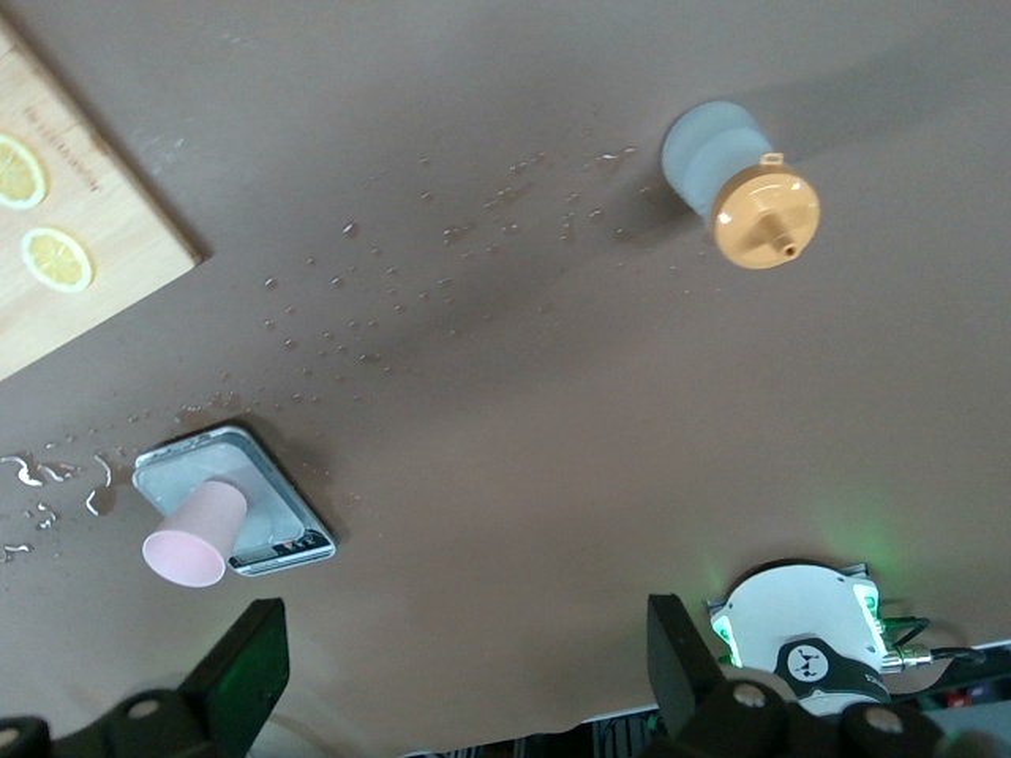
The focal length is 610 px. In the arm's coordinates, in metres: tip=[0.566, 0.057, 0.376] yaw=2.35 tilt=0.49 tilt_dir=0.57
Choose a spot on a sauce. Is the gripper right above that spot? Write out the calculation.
Sauce: pixel (735, 172)
Where the gripper would land: (542, 187)
Offset right in the picture ~ 0.113 m
Offset up in the picture ~ 0.047 m
Picture right, in the arm's axes = (cos(yaw), sin(yaw)) = (cos(2.35), sin(2.35)) = (-0.703, 0.711)
Picture up, in the arm's axes = (-sin(yaw), cos(yaw)) = (-0.711, -0.703)
Move = offset right * picture right + offset up * picture up = 0.113 * (-0.703, 0.711) + 0.047 * (-0.711, -0.703) = (-0.113, 0.047) m
New position = tip + move = (0.566, 0.057) + (-0.113, 0.047) = (0.453, 0.104) m
Distance to move = sqrt((-0.113)**2 + 0.047**2) = 0.122 m
Lined up (within 0.02 m)? 0.122 >= 0.02, so no
